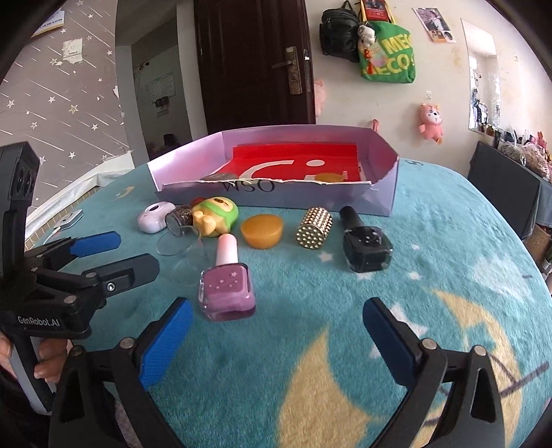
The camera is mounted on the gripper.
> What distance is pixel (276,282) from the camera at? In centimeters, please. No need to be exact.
15 cm
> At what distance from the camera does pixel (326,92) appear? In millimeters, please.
1003 mm
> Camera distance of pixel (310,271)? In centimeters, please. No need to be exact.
15 cm
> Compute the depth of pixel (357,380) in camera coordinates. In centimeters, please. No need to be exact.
8 cm
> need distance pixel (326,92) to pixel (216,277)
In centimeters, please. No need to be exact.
129 cm
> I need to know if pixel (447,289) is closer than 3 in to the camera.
no
